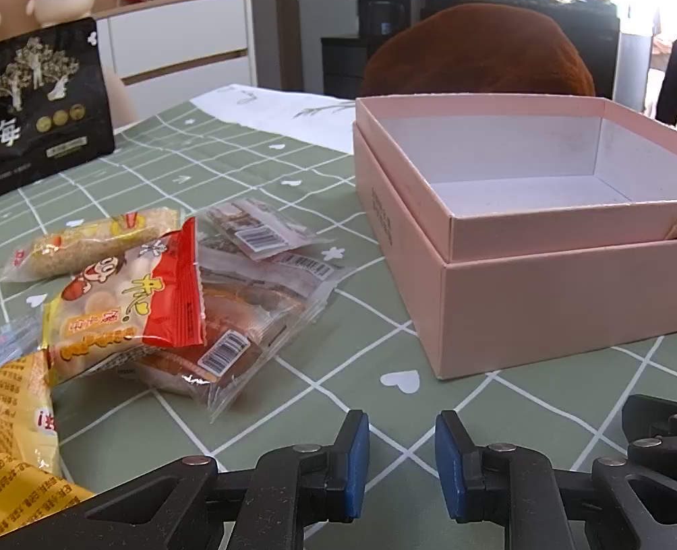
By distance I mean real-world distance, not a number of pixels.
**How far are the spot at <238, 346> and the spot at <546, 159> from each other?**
11.3in

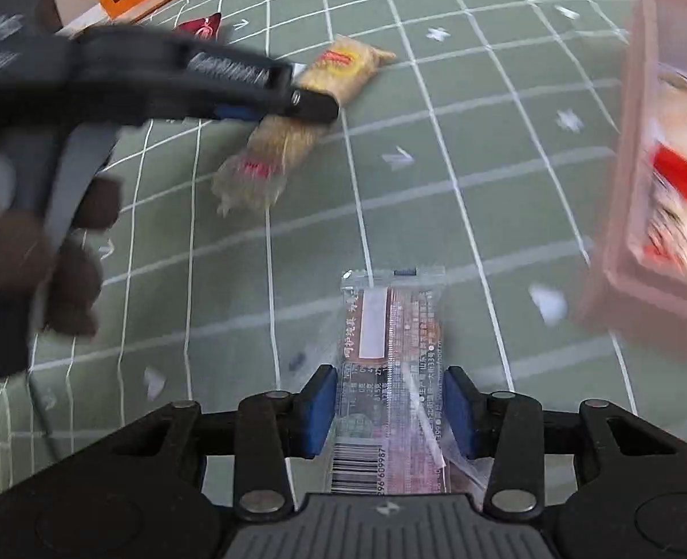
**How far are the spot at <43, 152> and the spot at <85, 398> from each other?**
6.8in

